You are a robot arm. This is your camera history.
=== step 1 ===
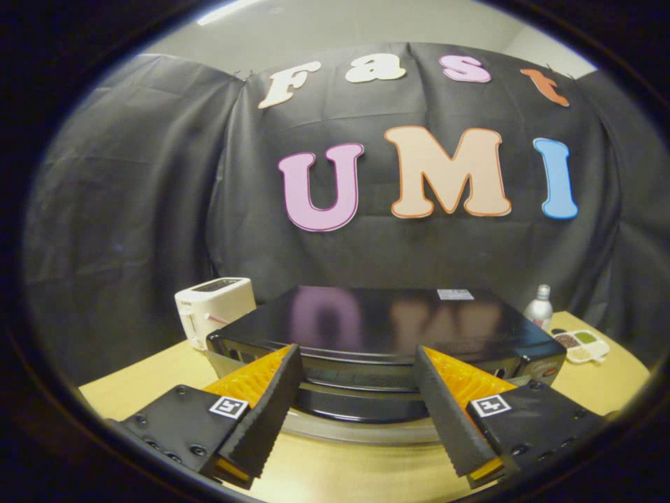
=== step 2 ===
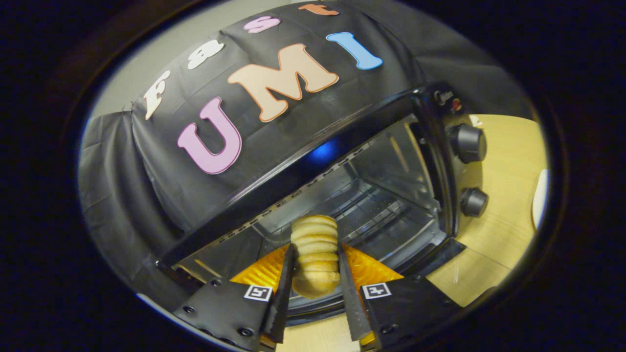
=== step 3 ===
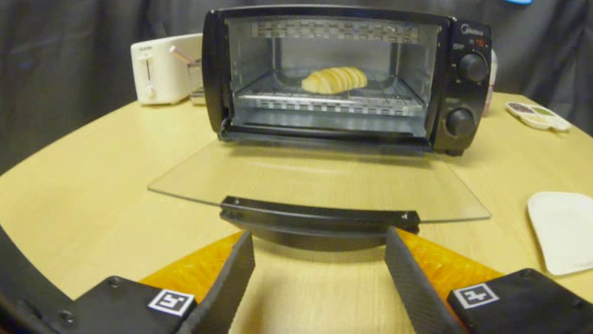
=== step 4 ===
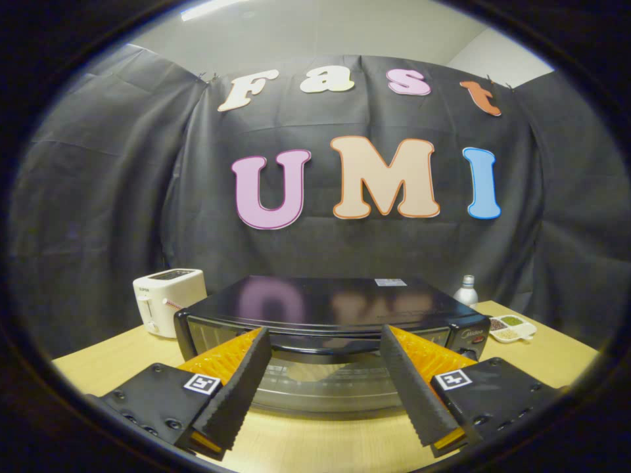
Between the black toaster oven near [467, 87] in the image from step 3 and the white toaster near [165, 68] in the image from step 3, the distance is 54.5 centimeters.
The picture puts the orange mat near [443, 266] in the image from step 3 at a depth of 9.7 centimeters.
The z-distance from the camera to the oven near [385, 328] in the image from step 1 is 20.1 centimeters.
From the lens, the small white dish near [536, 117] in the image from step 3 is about 42.0 centimeters away.
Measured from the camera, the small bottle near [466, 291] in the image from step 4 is 37.1 centimeters away.
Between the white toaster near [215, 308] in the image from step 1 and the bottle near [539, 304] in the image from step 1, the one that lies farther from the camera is the white toaster.
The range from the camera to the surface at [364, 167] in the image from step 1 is 62.0 centimeters.
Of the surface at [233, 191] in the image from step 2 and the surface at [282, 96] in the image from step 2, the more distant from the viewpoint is the surface at [233, 191] in the image from step 2.
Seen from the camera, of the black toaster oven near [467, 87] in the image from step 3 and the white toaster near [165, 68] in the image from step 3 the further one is the white toaster.
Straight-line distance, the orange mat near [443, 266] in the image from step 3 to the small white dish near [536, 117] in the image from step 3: 61.3 centimeters.
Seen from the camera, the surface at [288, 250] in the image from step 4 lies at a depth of 69.3 centimeters.
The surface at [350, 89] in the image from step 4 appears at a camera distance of 66.3 centimeters.
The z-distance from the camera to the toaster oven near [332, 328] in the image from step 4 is 17.4 centimeters.
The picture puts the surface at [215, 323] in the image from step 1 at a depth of 40.6 centimeters.
